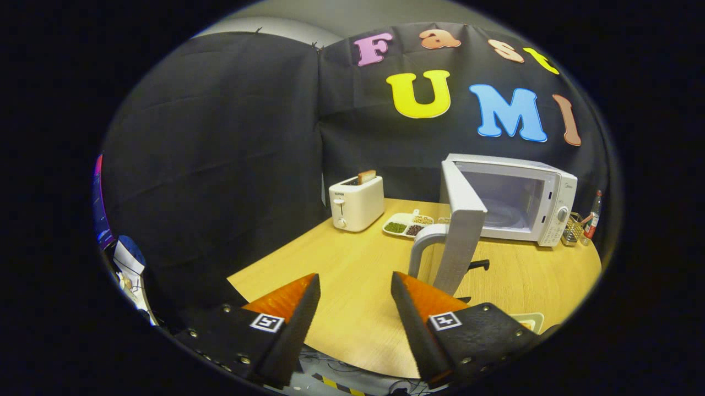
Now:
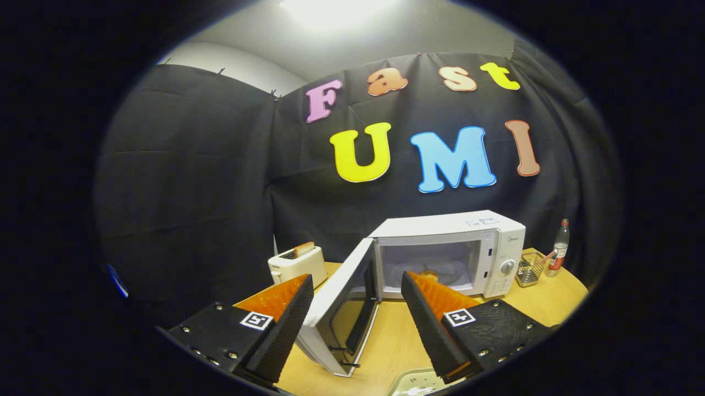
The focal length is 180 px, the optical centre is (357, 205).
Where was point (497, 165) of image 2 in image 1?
[547, 126]
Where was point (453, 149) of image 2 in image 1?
[509, 103]
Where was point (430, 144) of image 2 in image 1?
[488, 95]
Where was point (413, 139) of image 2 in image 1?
[472, 88]
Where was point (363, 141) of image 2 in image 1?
[422, 83]
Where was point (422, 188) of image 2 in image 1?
[480, 131]
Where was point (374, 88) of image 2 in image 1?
[427, 42]
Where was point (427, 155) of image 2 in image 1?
[486, 103]
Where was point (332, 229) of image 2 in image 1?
[387, 163]
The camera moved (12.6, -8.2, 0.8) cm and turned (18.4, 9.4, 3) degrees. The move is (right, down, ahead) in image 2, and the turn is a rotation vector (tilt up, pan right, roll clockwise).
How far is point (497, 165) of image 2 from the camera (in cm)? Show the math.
Same point in image 1: (547, 126)
Lens distortion: too large to triangulate
Depth by eye ≈ 57.7 cm
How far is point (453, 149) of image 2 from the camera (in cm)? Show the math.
Same point in image 1: (509, 103)
Lens distortion: too large to triangulate
Depth by eye ≈ 66.0 cm
